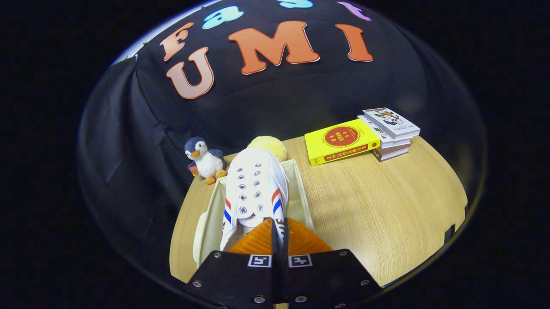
Let me know the depth of the spot at (211, 78). Answer in mm.
The spot at (211, 78) sits about 516 mm away.
Tell me the distance between the camera and the spot at (320, 225). Answer in mm.
About 300 mm from the camera.
I'm trying to figure out if the spot at (332, 227) or the spot at (353, 177) is closer to the camera. Which?
Should be the spot at (332, 227).
